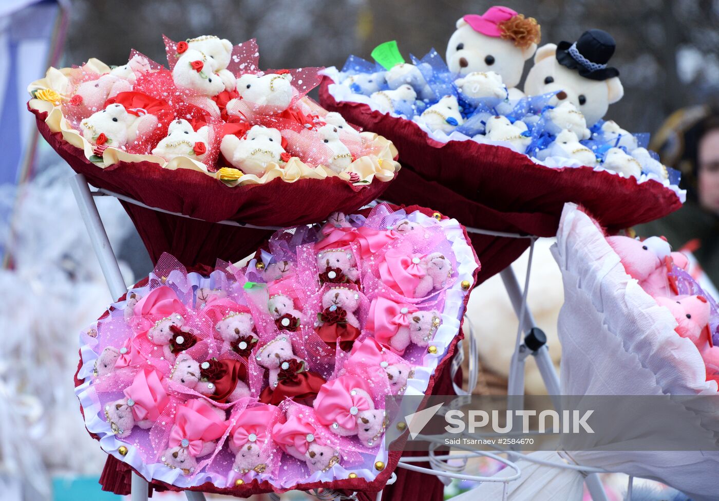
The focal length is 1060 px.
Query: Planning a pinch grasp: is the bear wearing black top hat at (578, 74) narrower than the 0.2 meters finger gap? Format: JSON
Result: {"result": true}
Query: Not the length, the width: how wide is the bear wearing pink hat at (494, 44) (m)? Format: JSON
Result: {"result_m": 0.12}
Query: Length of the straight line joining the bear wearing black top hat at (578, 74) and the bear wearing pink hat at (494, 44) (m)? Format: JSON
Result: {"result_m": 0.11}
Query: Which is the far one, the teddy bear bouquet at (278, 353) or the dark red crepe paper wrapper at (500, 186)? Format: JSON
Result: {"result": "dark red crepe paper wrapper"}
